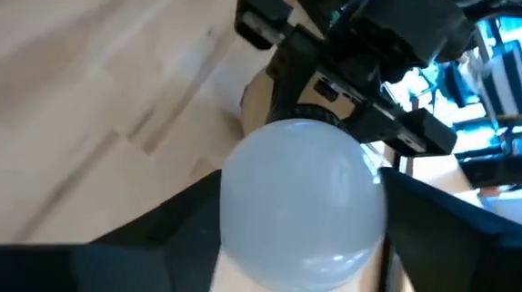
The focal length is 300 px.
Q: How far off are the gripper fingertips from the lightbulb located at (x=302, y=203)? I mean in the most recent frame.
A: Around 27 millimeters
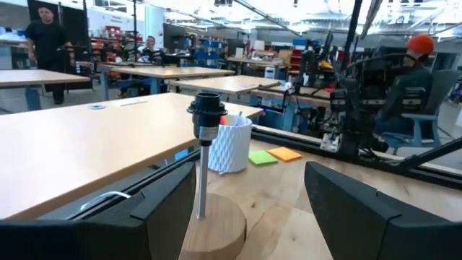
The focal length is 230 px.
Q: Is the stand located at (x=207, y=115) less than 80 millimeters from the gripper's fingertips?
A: No
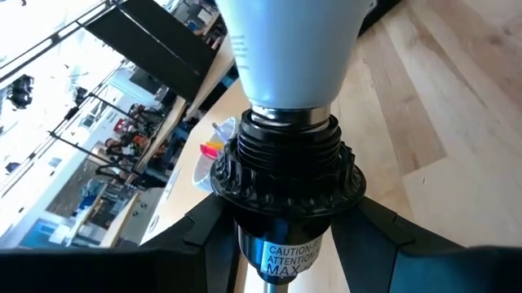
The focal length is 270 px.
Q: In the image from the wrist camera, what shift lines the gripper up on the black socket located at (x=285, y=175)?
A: 4 millimeters left; 22 millimeters up
